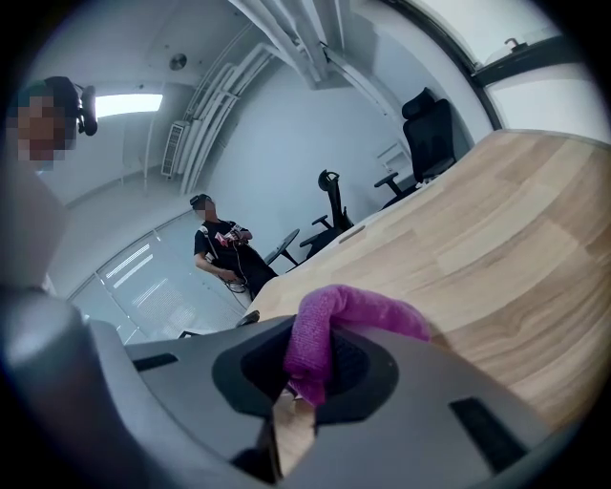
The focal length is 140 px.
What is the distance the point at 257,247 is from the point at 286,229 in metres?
0.82

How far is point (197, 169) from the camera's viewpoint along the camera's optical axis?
194.4cm

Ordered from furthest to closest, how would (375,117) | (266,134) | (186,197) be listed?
(186,197)
(266,134)
(375,117)

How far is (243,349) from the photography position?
6.0cm

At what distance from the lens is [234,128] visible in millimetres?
1782

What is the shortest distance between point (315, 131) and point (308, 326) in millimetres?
2160

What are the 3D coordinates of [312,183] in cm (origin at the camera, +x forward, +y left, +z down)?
(197.1, -5.6, -87.9)

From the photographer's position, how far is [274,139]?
176.8 centimetres

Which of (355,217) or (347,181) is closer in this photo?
(347,181)

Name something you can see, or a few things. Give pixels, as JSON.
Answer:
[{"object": "seated person", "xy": [221, 252]}]

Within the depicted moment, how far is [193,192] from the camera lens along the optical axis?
2.33 m

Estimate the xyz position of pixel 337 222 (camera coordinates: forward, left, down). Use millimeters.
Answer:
(1338, -272, -219)

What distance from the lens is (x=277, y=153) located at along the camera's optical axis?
1859mm

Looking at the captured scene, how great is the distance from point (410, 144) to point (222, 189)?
2873 millimetres

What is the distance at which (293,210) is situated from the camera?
2240 millimetres

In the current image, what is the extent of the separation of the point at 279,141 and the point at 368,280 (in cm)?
221.1

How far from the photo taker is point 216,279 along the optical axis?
2098 millimetres
